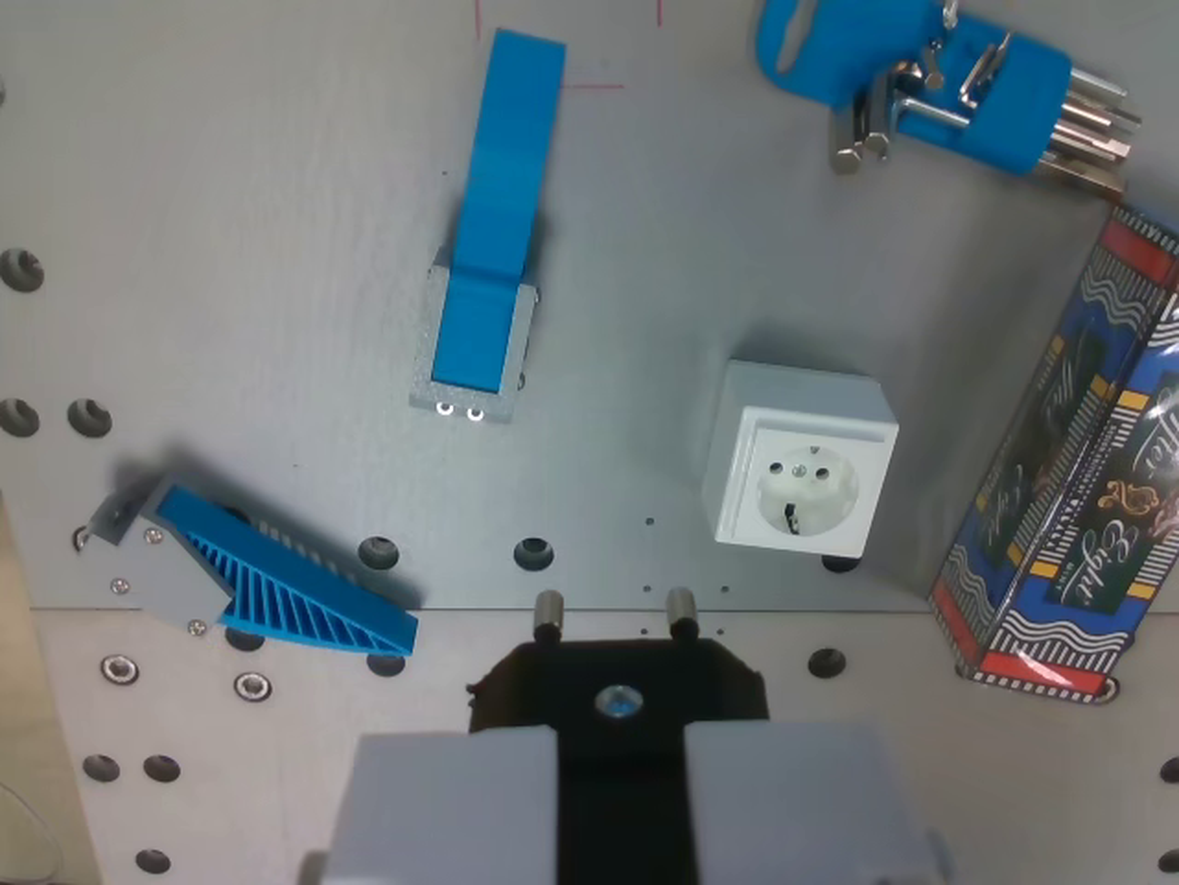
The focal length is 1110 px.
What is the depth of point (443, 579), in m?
0.509
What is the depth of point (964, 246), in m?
0.440
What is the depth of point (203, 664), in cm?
53.0
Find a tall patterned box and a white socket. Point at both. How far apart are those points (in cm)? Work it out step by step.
Tall patterned box: pixel (1058, 563), depth ~ 43.6 cm
White socket: pixel (804, 437), depth ~ 42.2 cm
Offset in the image plane ~ 11.2 cm
Depth offset = 43.6 - 42.2 = 1.4 cm
Straight-line distance = sqrt(offset in the image plane**2 + depth offset**2) = sqrt(11.2**2 + 1.4**2) = 11.3 cm
